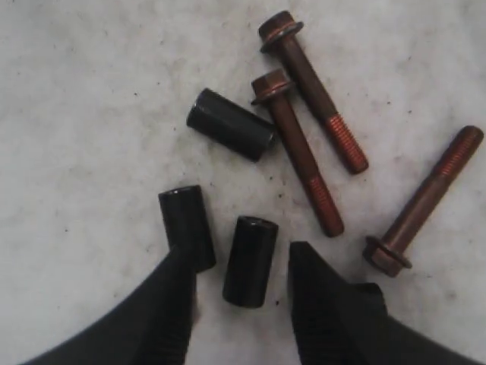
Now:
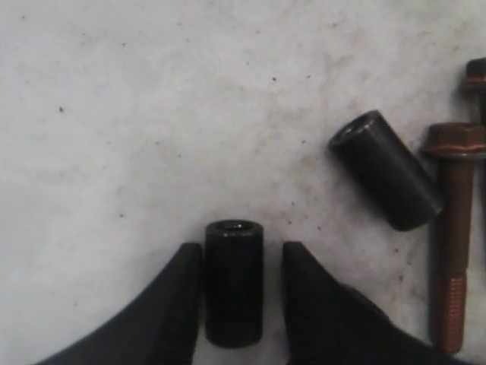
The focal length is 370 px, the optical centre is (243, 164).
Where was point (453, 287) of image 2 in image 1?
[313, 185]
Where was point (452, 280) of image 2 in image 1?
[312, 181]
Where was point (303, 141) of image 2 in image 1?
[174, 128]
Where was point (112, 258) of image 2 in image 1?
[71, 263]
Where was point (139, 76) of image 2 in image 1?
[41, 128]
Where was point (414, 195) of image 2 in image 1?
[250, 133]
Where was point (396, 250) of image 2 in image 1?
[271, 178]
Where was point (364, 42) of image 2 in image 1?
[187, 45]
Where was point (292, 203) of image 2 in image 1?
[184, 174]
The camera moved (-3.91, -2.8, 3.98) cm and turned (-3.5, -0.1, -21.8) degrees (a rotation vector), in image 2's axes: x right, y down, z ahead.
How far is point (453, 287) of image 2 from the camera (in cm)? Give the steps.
In image 1: (313, 185)
Lens distortion: small
With the camera's turn undone = (313, 185) rotated by (3.5, 0.1, 21.8) degrees = (305, 187)
Shift in x = 305 − 453 = -148 px
Pixels from centre = 305 − 243 = 62 px
Depth = (focal length × move right − pixels from centre × move ahead) / shift = (370 × (-3.91) − 62 × 3.98) / (-148) = (-1446.7 − 246.76) / (-148) = -1693.46 / (-148) = 11.4 cm
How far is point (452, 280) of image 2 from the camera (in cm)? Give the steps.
In image 1: (312, 181)
Lens distortion: small
With the camera's turn undone = (312, 181) rotated by (3.5, 0.1, 21.8) degrees = (305, 183)
Shift in x = 305 − 452 = -147 px
Pixels from centre = 305 − 243 = 62 px
Depth = (focal length × move right − pixels from centre × move ahead) / shift = (370 × (-3.91) − 62 × 3.98) / (-147) = (-1446.7 − 246.76) / (-147) = -1693.46 / (-147) = 11.5 cm
